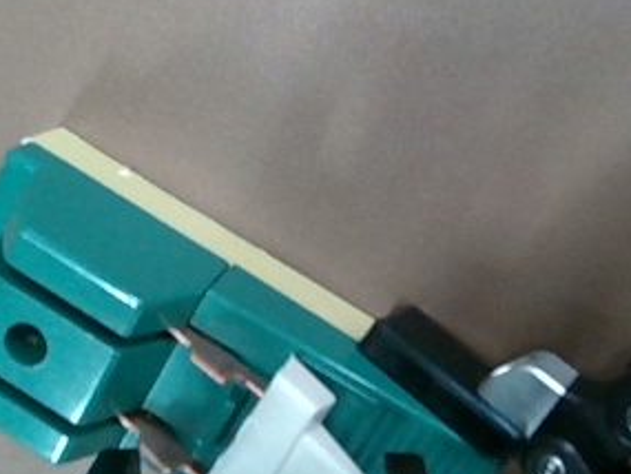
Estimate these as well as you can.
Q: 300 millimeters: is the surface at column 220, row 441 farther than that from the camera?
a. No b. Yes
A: a
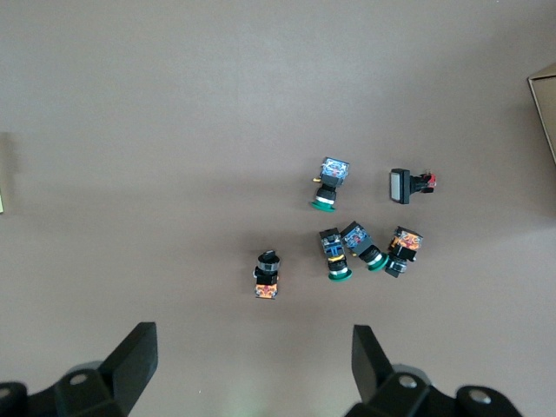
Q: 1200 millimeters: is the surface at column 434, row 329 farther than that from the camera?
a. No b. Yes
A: a
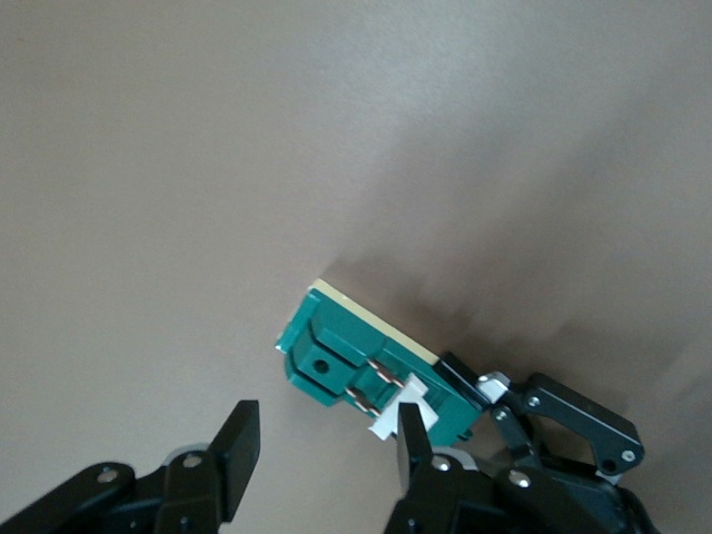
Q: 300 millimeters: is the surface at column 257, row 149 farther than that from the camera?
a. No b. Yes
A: a
